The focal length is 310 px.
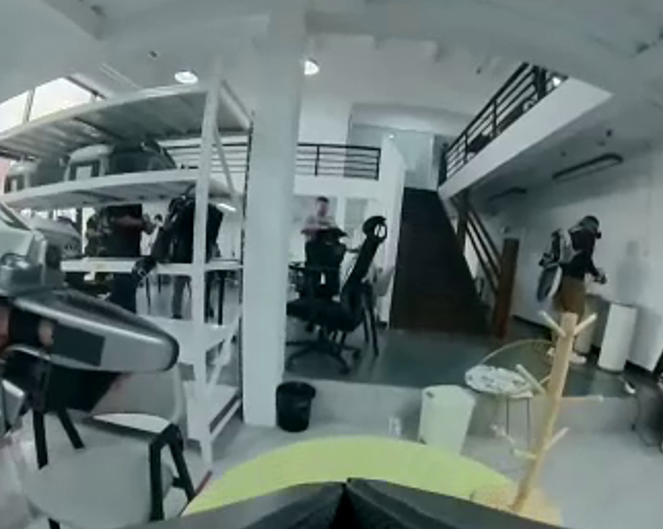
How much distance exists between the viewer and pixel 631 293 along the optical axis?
7.893 ft

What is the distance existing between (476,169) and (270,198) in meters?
3.884

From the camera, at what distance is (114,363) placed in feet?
0.528

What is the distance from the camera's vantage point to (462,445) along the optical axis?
158.6cm

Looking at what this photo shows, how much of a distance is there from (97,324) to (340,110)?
23.424 feet

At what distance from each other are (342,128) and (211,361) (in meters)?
5.946

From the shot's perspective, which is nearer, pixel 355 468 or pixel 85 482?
pixel 355 468

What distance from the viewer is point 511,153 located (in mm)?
3419

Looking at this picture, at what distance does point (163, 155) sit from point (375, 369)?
1.884m

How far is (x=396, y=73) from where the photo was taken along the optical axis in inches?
238.19

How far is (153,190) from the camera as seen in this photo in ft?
5.213

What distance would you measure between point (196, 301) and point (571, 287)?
3326 millimetres

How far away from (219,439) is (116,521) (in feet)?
3.695

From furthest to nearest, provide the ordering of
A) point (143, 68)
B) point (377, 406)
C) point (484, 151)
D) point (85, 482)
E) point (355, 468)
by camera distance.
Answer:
point (143, 68)
point (484, 151)
point (377, 406)
point (85, 482)
point (355, 468)

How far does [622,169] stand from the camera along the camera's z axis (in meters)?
2.659

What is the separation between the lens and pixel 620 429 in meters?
1.620

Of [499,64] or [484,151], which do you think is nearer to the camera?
[484,151]

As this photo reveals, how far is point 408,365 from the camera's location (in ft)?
7.308

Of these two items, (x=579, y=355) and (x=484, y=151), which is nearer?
(x=579, y=355)

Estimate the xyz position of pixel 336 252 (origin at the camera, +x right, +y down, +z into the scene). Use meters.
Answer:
(0.057, -0.144, 3.561)

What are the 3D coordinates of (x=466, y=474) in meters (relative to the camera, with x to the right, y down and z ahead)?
(0.253, 0.386, 0.461)

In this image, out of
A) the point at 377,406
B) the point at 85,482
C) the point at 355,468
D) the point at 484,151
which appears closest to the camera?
the point at 355,468

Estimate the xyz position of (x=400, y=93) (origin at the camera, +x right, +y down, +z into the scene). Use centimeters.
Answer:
(136.5, -358.8, 617.7)
